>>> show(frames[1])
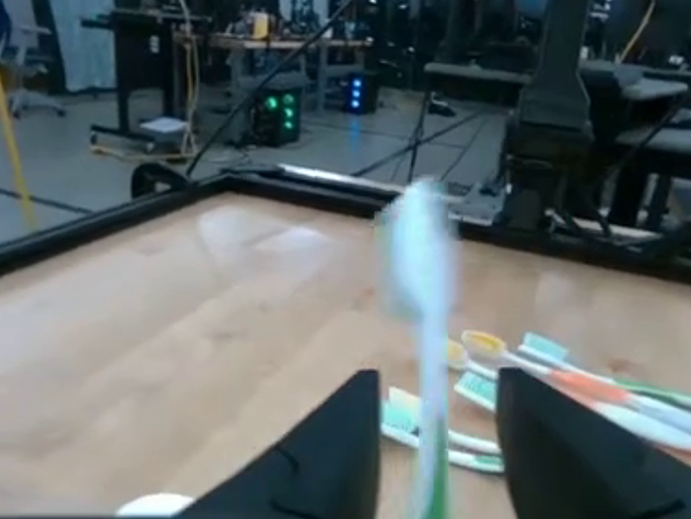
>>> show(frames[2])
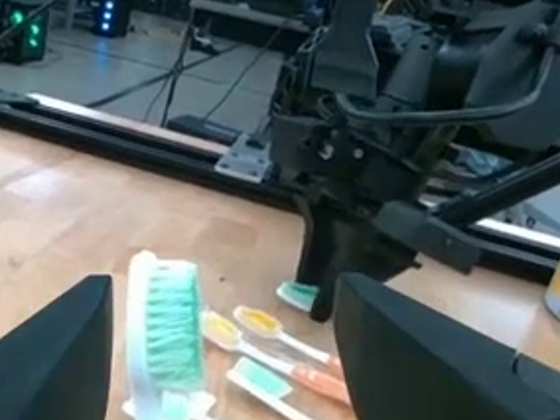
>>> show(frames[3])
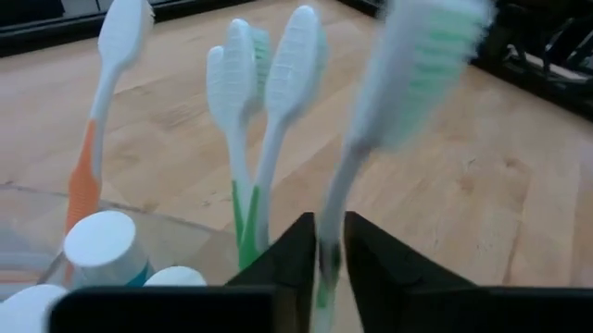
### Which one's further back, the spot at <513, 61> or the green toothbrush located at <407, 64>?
spot at <513, 61>

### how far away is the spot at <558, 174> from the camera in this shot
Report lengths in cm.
34

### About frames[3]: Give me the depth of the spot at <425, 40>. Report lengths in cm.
6

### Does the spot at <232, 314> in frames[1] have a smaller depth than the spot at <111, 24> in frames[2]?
yes

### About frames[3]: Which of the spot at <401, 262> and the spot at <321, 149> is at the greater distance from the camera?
spot at <321, 149>

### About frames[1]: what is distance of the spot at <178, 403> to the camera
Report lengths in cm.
34

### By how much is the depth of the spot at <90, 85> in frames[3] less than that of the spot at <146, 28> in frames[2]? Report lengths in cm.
544

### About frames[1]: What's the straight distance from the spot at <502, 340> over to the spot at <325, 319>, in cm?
13

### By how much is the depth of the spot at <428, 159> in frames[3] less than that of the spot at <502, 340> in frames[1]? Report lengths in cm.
13

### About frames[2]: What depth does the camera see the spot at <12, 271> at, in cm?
41

